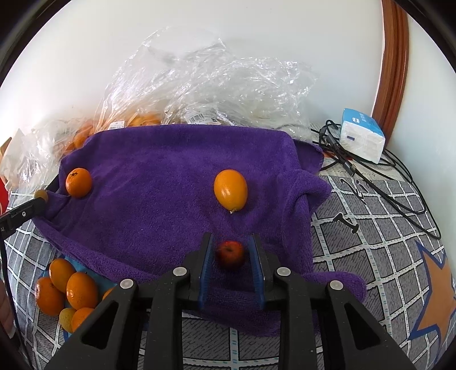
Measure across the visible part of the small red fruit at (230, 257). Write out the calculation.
True size ≈ 1.9 cm
Edges: (230, 240), (230, 267)
Apparent size = 267 − 240 = 27 px
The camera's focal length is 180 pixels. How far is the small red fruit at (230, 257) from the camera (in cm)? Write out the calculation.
Distance = focal length × true size / apparent size = 180 × 1.9 / 27 = 12.7 cm
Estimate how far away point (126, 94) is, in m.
0.275
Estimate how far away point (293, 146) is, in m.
0.194
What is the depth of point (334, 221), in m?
0.154
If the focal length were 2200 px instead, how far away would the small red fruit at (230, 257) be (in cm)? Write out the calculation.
Distance = focal length × true size / apparent size = 2200 × 1.9 / 27 = 154.8 cm
